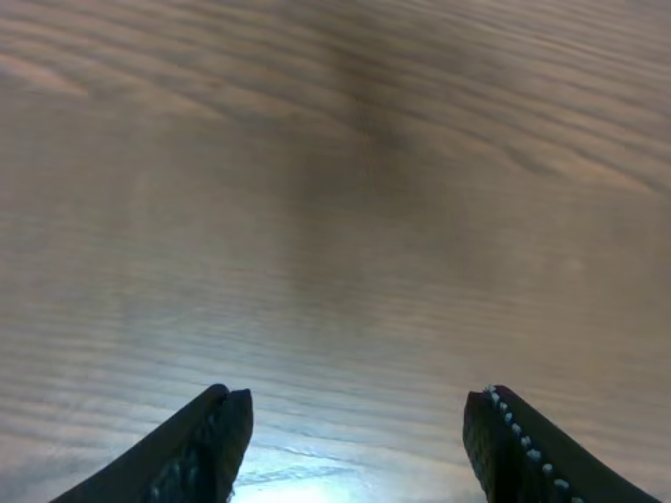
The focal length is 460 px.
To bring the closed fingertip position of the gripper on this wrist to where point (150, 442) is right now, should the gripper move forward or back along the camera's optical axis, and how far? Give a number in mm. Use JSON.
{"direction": "back", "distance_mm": 27}

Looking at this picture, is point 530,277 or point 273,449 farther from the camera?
point 530,277

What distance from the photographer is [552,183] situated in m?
0.273

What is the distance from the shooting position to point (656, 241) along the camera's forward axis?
0.276 metres

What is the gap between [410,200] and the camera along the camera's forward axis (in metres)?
0.263

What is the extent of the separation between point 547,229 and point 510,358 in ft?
0.265

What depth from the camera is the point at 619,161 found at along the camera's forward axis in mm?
280

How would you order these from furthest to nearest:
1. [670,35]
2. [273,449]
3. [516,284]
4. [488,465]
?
[670,35]
[516,284]
[273,449]
[488,465]

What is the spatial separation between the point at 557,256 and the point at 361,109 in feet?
0.483

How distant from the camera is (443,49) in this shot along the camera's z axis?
0.908 feet

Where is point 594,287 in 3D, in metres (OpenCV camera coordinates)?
(0.159, 0.022, 0.268)

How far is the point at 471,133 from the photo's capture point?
272 mm

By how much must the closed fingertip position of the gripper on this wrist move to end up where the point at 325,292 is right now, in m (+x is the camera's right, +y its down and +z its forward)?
(-0.010, -0.011, 0.157)

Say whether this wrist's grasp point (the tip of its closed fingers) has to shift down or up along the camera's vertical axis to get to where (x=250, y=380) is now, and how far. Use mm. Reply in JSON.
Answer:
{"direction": "down", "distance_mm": 35}

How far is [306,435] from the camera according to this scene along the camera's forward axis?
24.3cm

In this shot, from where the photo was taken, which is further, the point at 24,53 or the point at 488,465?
the point at 24,53

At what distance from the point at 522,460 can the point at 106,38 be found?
28.8 centimetres

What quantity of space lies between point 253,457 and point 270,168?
0.156 meters

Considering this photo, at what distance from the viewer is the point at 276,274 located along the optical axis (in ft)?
0.824

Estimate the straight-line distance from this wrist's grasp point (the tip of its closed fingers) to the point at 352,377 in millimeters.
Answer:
158

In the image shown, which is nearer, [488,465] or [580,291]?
[488,465]

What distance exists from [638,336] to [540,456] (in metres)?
0.254

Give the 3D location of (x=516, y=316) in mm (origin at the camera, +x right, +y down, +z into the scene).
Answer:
(107, 38, 261)

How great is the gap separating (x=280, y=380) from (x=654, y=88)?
0.995 feet

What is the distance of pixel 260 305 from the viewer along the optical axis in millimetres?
249

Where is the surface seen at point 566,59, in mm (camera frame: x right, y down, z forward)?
(150, -125, 285)

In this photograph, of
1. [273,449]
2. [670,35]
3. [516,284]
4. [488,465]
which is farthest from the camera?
[670,35]
